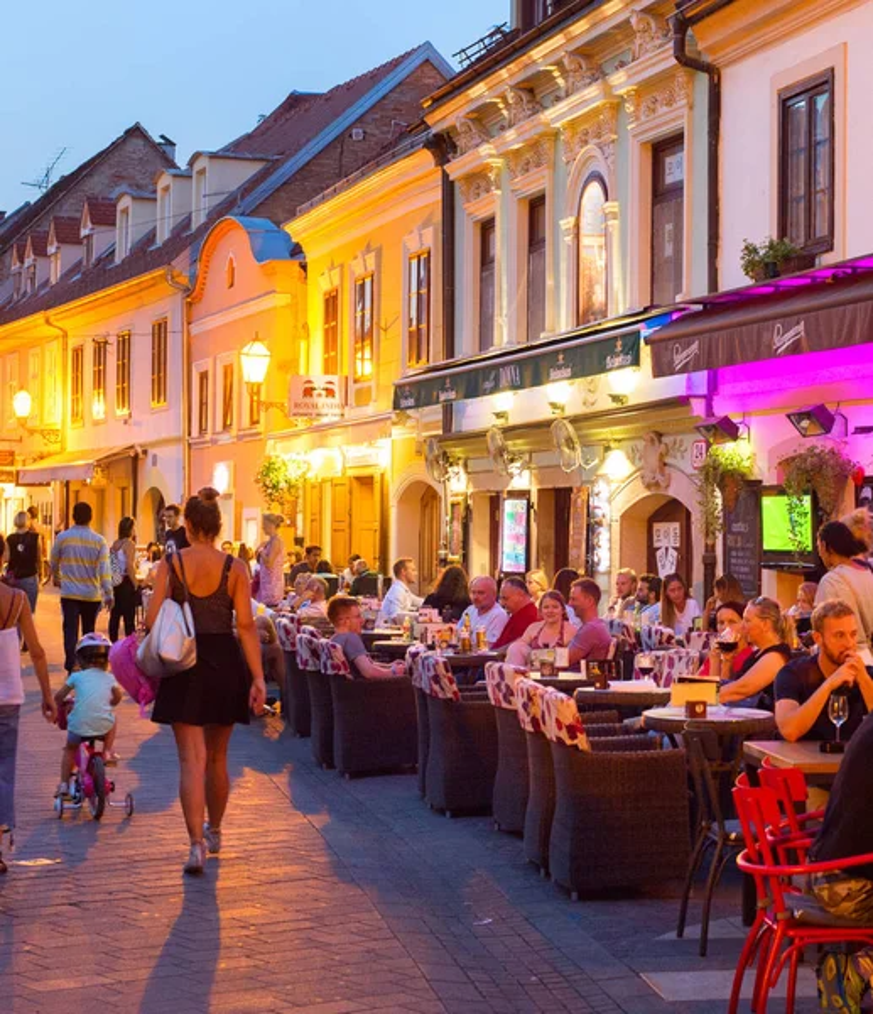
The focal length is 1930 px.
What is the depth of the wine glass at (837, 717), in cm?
764.5
